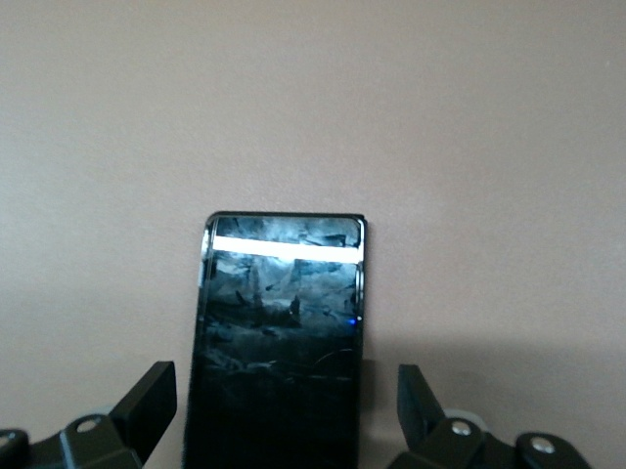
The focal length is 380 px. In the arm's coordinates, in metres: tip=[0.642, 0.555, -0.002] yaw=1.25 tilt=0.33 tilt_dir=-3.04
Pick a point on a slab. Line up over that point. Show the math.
Slab: at (279, 333)
Going straight down, the gripper lands at: (290, 373)
Gap right in the picture: about -0.005 m
Gap up in the picture: about 0.017 m
Picture right, in the arm's axes = (cos(yaw), sin(yaw)) = (cos(1.25), sin(1.25)) = (0.315, 0.949)
Picture up, in the arm's axes = (-sin(yaw), cos(yaw)) = (-0.949, 0.315)
Move = gap right * picture right + gap up * picture up = -0.005 * (0.315, 0.949) + 0.017 * (-0.949, 0.315) = (-0.018, 0.001) m
New position = tip + move = (0.642, 0.555) + (-0.018, 0.001) = (0.624, 0.556) m
Length of the move = sqrt((-0.018)^2 + 0.001^2) = 0.018 m
Lined up to begin with (within 0.02 m)? 0.018 < 0.02, so yes
